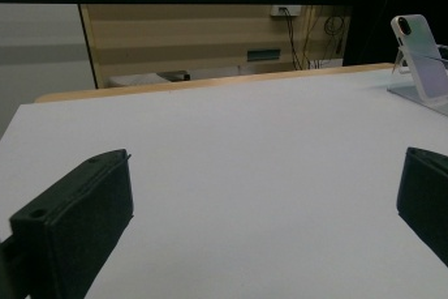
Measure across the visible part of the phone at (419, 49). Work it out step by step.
Actual span ≈ 15.1 cm
Edge pixels: (406, 16), (440, 102)
Span in the image = √((440 − 406)² + (102 − 16)²) = 92 px
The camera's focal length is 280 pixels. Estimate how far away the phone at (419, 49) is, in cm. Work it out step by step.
Depth = focal length × actual span / span in the image = 280 × 15.1 / 92 = 46.0 cm
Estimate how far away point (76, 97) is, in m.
0.46
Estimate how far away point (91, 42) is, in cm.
126.6
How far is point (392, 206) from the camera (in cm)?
23.6
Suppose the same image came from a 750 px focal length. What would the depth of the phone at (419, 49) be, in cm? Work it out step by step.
Depth = focal length × actual span / span in the image = 750 × 15.1 / 92 = 123.1 cm
